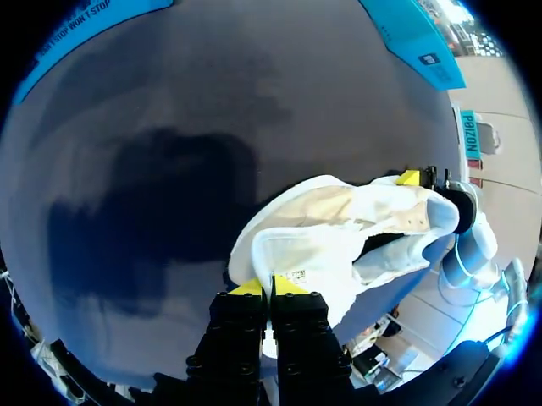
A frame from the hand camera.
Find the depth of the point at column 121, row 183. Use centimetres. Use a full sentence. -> The range from the camera to the point at column 121, row 183 is 12.3 centimetres.
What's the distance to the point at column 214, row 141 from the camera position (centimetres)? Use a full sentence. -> In this image, the depth of the point at column 214, row 141 is roughly 14.8 centimetres.
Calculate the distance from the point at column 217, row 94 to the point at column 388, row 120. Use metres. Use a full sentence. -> The real-world distance between the point at column 217, row 94 and the point at column 388, row 120 is approximately 0.256 metres.
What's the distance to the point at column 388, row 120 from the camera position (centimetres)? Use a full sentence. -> From the viewpoint of this photo, the point at column 388, row 120 is 21.8 centimetres away.
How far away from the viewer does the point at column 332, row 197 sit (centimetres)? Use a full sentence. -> The point at column 332, row 197 has a depth from the camera of 15.0 centimetres.
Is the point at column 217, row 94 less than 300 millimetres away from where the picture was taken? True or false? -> True.
